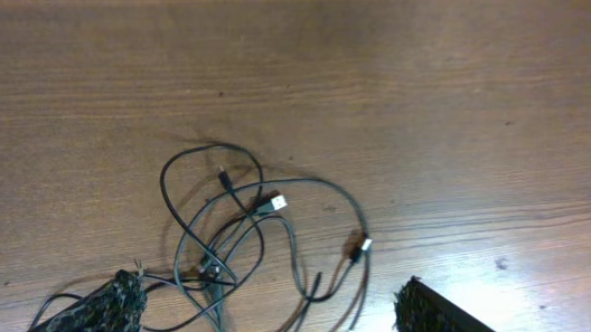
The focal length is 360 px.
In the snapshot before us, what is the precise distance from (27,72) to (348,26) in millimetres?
308

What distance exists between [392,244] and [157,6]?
342 millimetres

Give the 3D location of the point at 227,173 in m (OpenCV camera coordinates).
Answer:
(-0.067, 0.008, 0.358)

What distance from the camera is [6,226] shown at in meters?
0.311

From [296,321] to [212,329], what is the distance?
88 mm

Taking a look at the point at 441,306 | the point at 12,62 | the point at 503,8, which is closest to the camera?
the point at 441,306

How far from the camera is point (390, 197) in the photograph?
402 millimetres

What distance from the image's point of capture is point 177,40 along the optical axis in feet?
1.117

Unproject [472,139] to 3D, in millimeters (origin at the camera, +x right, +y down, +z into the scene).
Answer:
(202, -30, 423)

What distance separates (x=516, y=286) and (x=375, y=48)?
33.2 cm

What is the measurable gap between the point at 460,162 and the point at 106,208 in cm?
37.8

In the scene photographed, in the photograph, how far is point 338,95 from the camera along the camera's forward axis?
38.2 centimetres

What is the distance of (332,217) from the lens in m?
0.387

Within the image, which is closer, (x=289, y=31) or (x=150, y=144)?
(x=150, y=144)

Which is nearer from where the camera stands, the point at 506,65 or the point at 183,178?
the point at 183,178

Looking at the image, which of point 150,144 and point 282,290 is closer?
point 150,144

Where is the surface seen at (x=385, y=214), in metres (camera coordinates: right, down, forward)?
(0.098, 0.053, 0.401)

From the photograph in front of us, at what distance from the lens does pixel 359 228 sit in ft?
1.295

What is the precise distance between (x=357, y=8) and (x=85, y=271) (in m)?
0.375

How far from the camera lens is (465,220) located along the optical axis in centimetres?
42.6

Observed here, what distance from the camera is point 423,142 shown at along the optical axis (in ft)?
1.340

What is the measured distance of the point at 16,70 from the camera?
0.308m

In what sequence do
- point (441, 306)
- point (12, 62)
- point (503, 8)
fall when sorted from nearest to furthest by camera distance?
point (441, 306)
point (12, 62)
point (503, 8)
